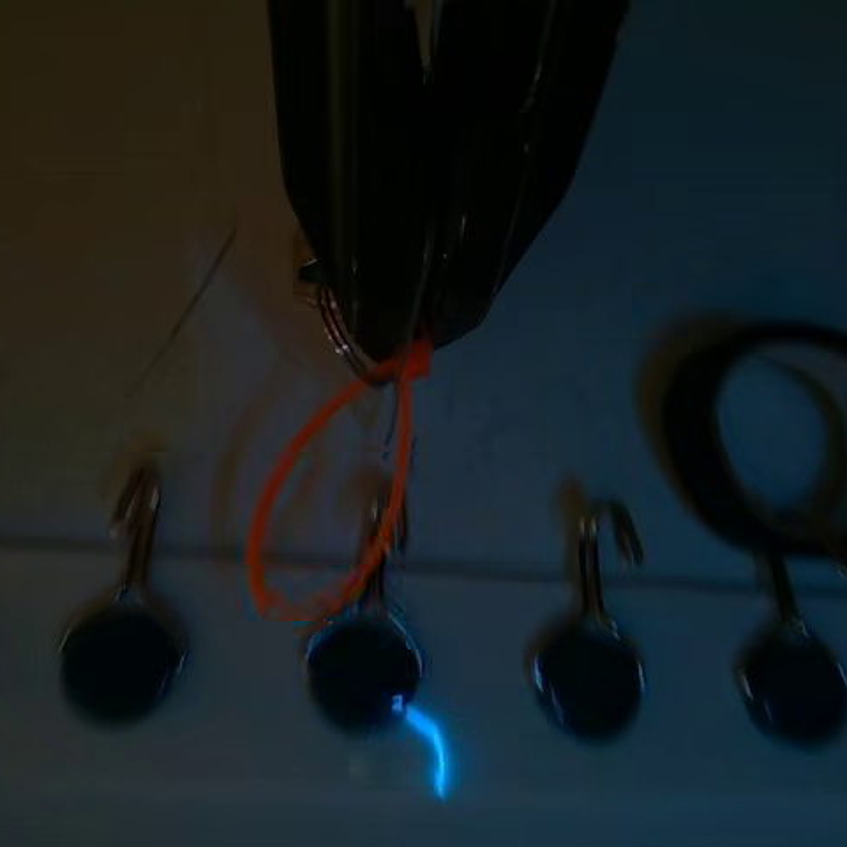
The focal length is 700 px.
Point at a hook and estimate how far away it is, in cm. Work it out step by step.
Pixel: (134, 510)
Opposite edges: (120, 595), (144, 463)
Apparent size = √((144 - 120)² + (595 - 463)²) = 134 px
Real size ≈ 2.4 cm
Distance = focal length · real size / apparent size = 700 · 2.4 / 134 = 12.5 cm
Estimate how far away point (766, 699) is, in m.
0.131
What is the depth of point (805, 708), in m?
0.131
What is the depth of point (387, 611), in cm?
12.9
